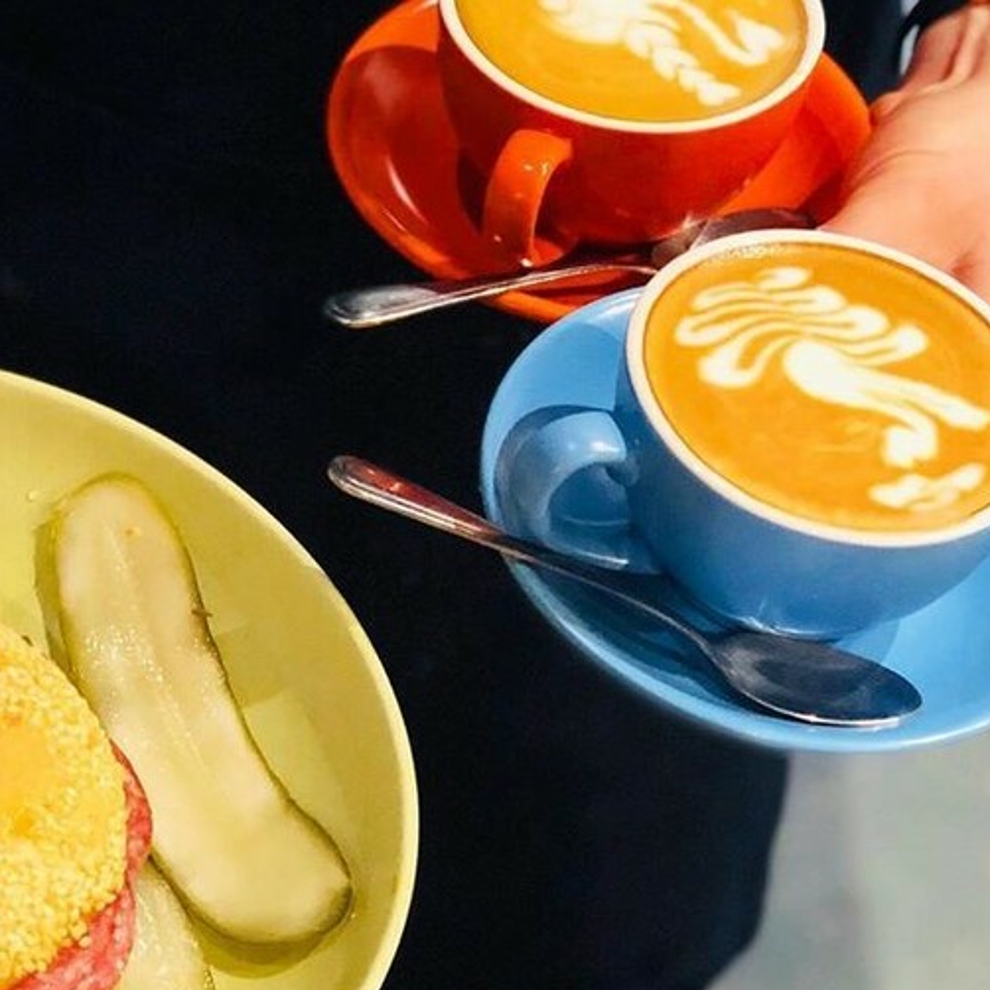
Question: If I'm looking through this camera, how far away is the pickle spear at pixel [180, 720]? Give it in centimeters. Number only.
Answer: 52.2

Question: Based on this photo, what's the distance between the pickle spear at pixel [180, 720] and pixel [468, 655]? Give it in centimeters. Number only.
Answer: 12.4

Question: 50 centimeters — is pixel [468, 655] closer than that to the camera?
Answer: no

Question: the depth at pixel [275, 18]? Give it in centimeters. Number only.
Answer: 62.4

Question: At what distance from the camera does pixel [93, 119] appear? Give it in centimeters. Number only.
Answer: 63.2

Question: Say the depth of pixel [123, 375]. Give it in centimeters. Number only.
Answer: 64.4

